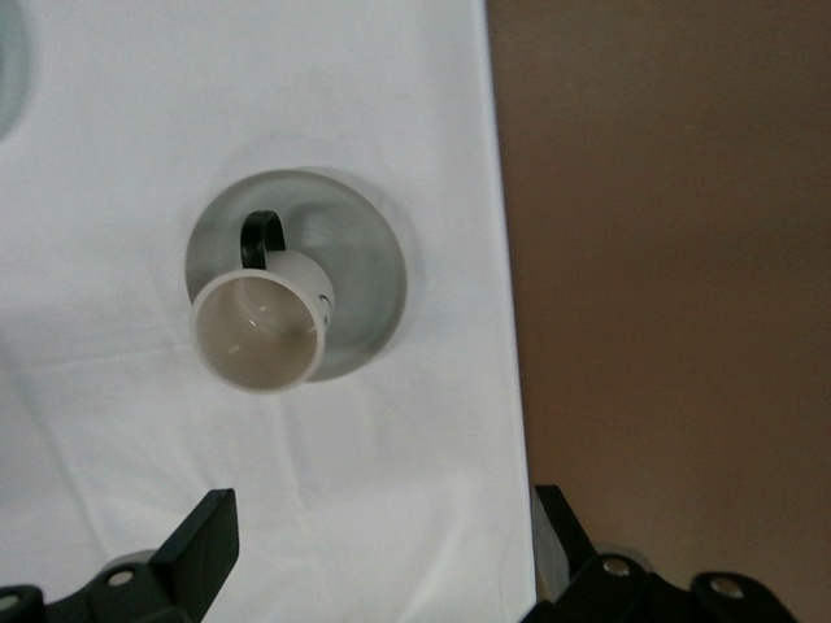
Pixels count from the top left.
The mug relative to the end effector axis, up/down, as seen from the wrist camera? (Unit: centimetres) Roughly is fine. Up 2 cm
Which direction and how far sideways to align the fingertips with the mug? (Unit: centimetres) Roughly is fine. Left 12 cm
If we only count the gripper's forward direction, how far is the mug from the fingertips? (Unit: centimetres) Roughly is fine. Approximately 28 cm
